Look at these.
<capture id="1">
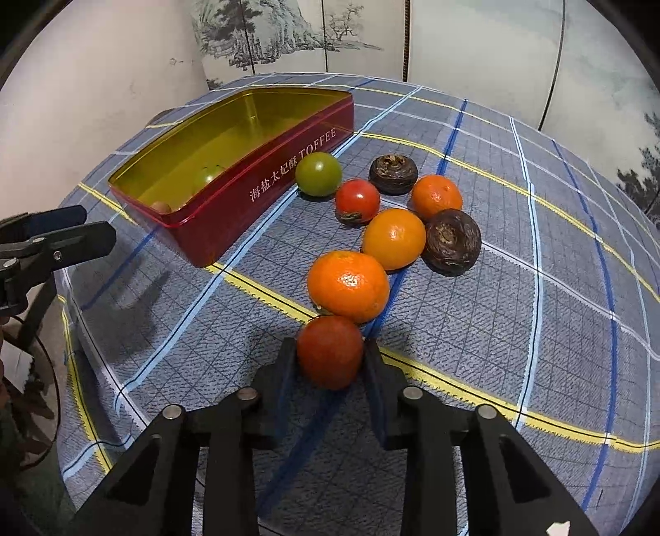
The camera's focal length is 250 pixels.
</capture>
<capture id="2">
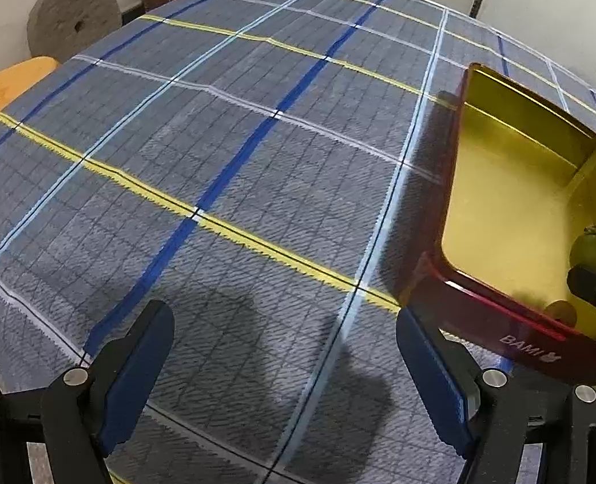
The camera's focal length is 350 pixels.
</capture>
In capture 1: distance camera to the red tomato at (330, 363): 98 millimetres
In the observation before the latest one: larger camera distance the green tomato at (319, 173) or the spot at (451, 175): the spot at (451, 175)
